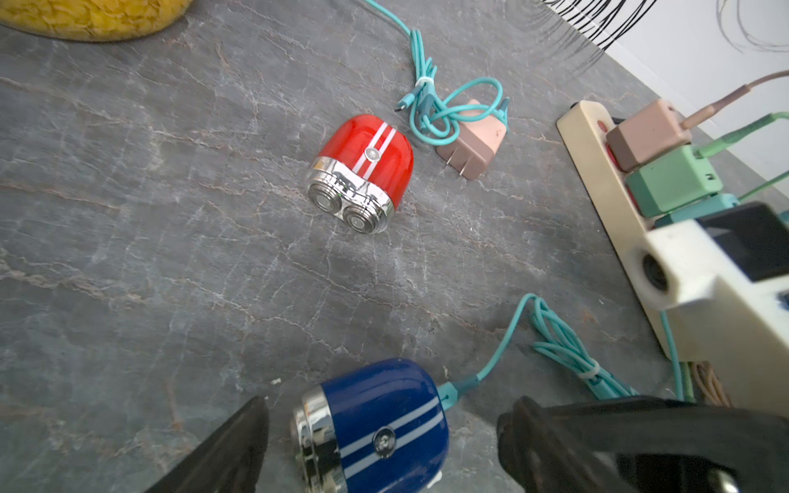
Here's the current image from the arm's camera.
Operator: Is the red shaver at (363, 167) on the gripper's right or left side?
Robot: Left, as far as I can tell.
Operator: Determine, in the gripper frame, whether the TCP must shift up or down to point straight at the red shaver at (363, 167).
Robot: It's up.
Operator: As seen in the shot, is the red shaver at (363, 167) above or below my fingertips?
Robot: The red shaver at (363, 167) appears above the fingertips in the shot.
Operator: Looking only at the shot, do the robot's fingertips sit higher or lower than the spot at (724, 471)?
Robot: In the shot, the robot's fingertips appear higher than the spot at (724, 471).
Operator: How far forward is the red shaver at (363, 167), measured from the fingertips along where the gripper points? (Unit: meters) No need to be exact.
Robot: Roughly 0.10 m.
